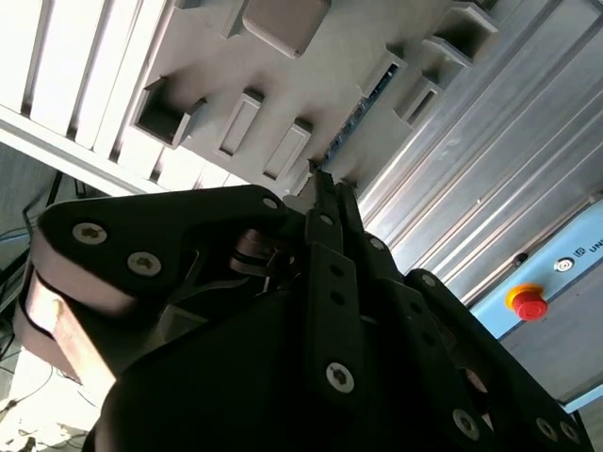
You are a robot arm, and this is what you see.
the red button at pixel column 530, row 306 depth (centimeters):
35.7
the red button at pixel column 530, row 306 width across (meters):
0.026
